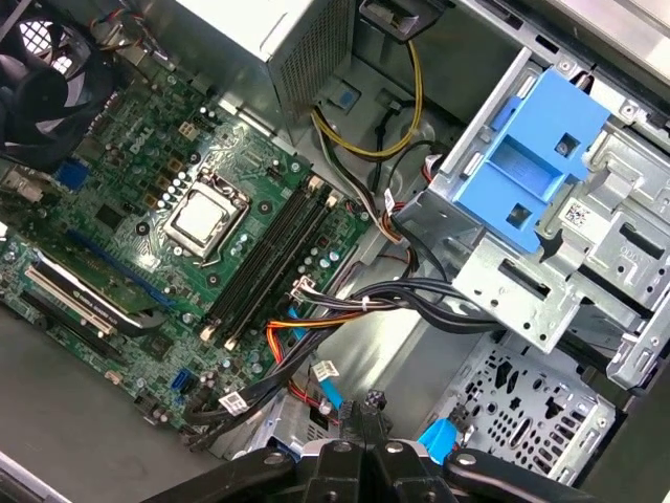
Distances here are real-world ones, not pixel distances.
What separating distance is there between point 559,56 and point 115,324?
1.014ft

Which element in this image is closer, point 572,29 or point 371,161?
point 572,29

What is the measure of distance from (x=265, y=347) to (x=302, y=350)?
6.2 centimetres

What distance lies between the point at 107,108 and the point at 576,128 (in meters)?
0.35

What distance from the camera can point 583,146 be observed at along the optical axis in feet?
0.66

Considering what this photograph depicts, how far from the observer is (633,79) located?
0.659 ft

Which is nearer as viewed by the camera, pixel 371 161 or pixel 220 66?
pixel 220 66

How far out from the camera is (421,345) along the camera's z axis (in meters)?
0.37

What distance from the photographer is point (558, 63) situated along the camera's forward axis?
0.675 feet

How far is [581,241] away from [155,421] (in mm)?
331

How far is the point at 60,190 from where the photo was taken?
0.35 metres

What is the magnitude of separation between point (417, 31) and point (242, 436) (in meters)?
0.33

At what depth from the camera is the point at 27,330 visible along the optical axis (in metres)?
0.34

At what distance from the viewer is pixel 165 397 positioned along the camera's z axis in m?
0.34

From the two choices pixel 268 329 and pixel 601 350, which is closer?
pixel 601 350

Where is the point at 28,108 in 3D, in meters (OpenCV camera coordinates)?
(-0.191, -0.092, 0.254)

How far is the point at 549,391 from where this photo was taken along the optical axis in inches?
10.03

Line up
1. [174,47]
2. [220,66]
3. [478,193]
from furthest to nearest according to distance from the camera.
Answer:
[174,47]
[220,66]
[478,193]

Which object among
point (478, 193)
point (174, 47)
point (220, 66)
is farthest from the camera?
point (174, 47)

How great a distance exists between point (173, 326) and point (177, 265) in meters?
0.05

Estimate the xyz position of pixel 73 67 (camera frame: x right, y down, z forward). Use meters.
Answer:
(-0.175, -0.126, 0.273)

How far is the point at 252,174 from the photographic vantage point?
1.160 ft

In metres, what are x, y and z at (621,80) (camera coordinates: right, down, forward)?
(0.142, -0.087, 0.203)
